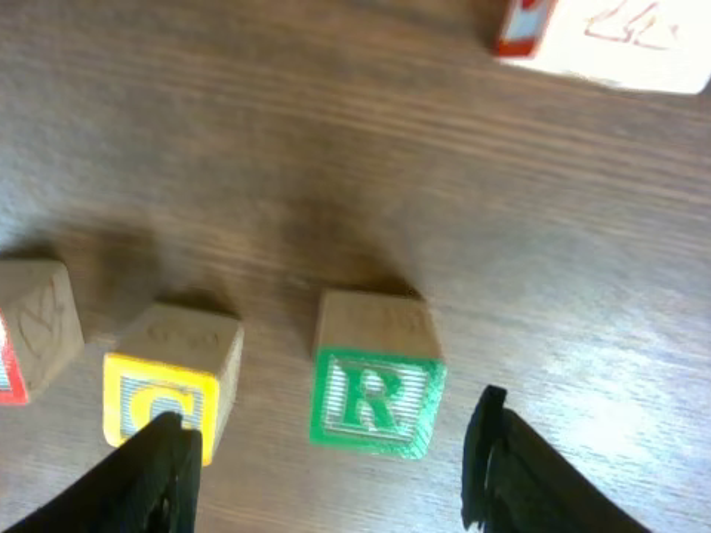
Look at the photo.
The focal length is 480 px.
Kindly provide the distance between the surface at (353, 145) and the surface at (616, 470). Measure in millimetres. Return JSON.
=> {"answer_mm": 136}
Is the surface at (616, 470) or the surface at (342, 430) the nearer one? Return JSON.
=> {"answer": "surface at (342, 430)"}
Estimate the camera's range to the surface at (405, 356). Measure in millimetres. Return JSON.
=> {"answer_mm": 115}
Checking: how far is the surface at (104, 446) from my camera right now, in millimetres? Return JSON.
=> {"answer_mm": 165}
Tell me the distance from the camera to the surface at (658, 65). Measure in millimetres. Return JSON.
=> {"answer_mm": 91}
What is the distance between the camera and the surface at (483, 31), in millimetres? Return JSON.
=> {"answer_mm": 116}
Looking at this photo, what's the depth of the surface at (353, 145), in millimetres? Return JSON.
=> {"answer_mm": 125}
